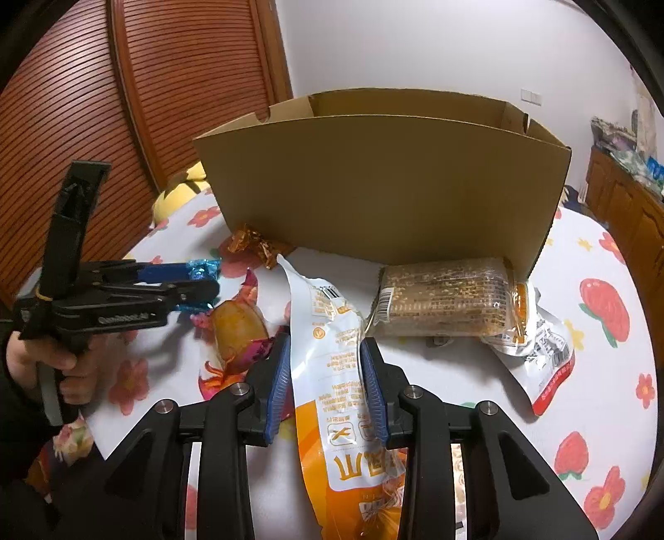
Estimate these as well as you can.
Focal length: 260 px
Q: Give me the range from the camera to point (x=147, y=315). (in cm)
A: It's roughly 13 cm from the lens.
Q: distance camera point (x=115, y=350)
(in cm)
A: Maybe 18 cm.
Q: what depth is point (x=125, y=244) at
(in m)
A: Roughly 0.66 m from the viewpoint.
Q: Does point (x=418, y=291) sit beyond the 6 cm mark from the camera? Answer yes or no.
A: yes
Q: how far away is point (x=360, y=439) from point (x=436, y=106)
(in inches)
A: Just about 14 in.
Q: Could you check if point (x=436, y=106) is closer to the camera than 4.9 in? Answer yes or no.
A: no
